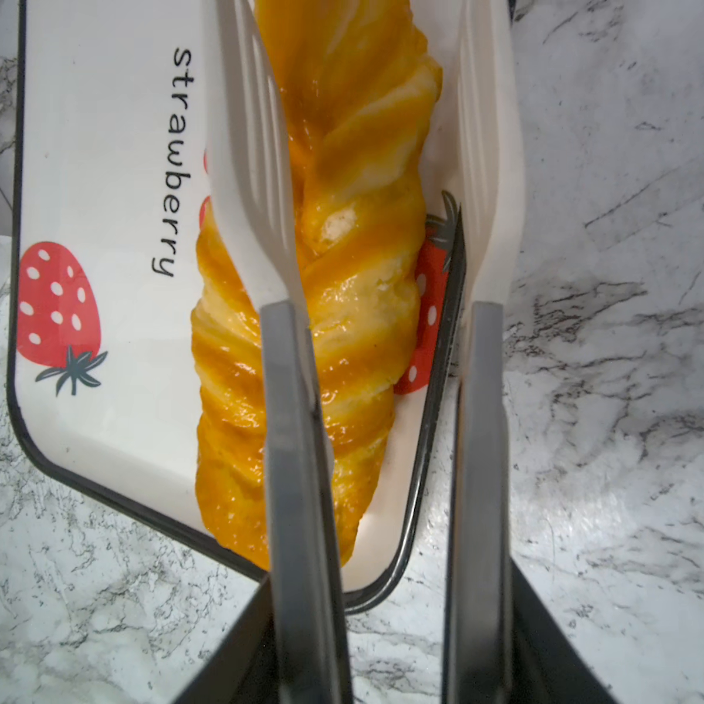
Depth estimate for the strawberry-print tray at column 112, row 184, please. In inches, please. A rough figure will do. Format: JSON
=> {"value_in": 9}
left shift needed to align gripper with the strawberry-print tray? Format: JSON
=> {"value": true}
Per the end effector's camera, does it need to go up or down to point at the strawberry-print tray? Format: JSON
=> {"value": "up"}
